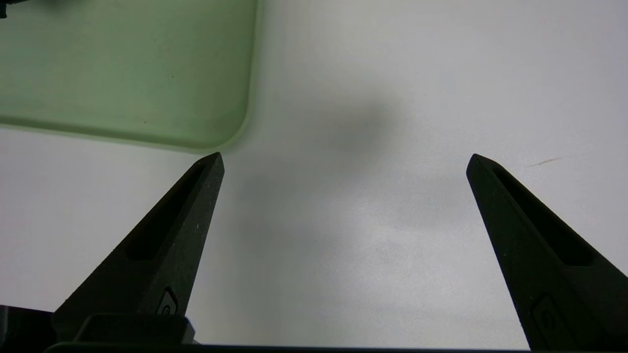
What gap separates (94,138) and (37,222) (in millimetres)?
79

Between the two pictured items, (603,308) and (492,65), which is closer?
(603,308)

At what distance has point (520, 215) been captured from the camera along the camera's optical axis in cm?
9.2

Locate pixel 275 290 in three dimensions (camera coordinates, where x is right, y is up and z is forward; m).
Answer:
(-0.030, -0.080, 0.232)

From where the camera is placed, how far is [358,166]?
0.22 metres

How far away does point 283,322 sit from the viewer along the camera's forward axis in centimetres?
23.5

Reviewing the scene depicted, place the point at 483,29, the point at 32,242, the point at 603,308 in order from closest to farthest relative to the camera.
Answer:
the point at 603,308
the point at 483,29
the point at 32,242

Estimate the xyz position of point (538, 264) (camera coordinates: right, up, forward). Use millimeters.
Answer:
(58, -22, 82)

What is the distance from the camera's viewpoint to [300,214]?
8.93 inches

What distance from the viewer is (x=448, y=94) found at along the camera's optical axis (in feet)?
0.71

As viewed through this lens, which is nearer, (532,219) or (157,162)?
(532,219)

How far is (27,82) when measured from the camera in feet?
0.73

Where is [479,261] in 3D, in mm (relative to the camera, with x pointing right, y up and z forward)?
(115, -57, 225)

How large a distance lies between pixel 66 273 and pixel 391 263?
0.792 feet

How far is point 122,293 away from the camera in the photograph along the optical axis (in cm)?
6.6

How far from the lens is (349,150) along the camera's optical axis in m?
0.22

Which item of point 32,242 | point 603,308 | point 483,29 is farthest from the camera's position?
point 32,242

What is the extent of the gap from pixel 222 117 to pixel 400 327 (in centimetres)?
19.7

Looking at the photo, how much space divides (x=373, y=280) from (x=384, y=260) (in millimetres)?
17

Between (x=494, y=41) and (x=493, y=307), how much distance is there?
18.6cm

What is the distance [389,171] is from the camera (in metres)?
0.22

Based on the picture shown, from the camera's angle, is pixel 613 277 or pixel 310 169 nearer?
pixel 613 277
